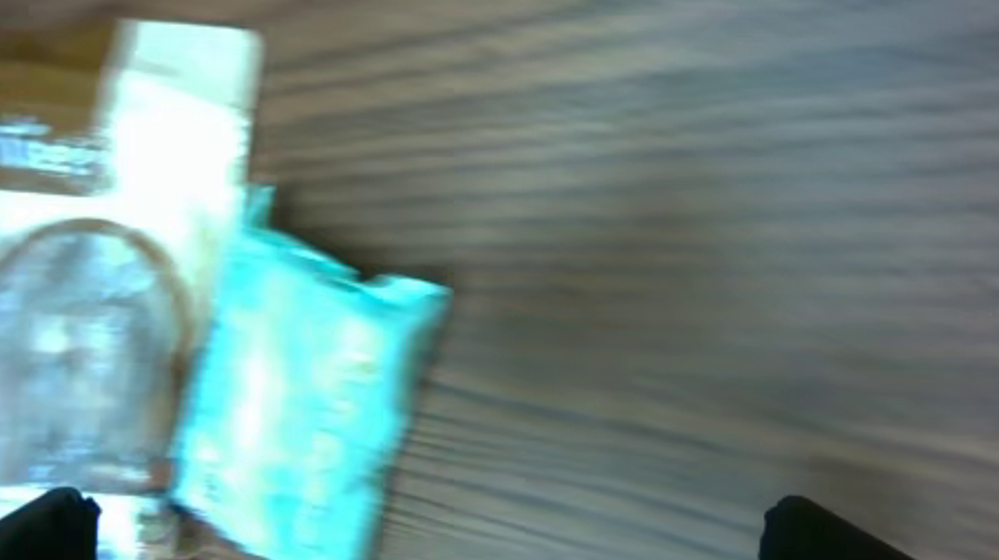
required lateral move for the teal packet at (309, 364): Left.
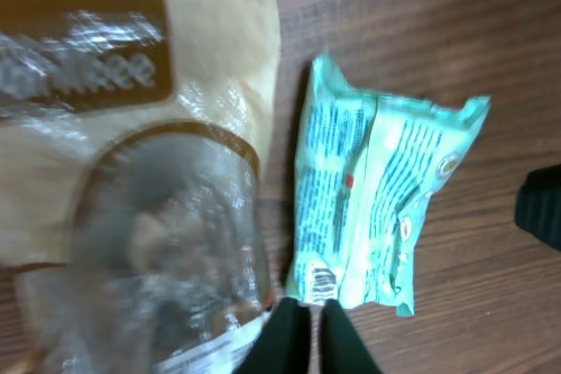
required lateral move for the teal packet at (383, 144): Right.
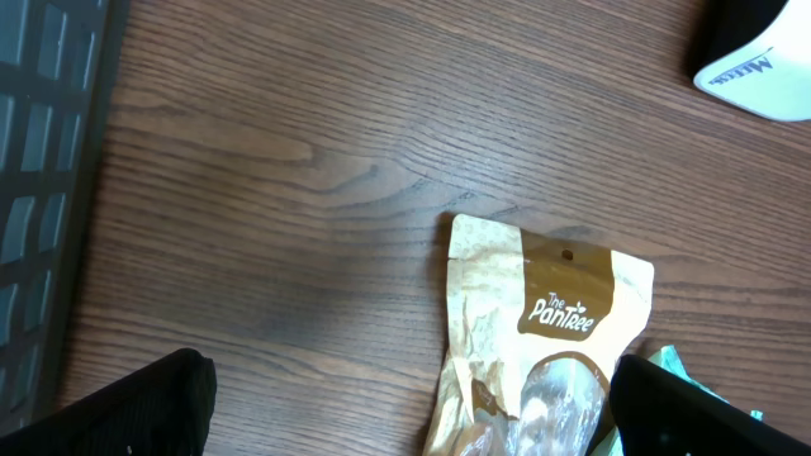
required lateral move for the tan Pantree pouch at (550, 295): Right.
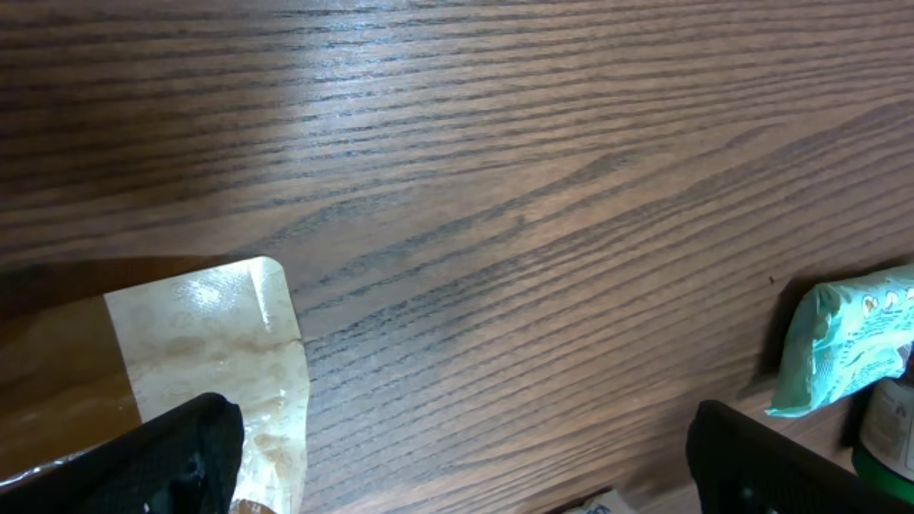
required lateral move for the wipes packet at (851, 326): Right.
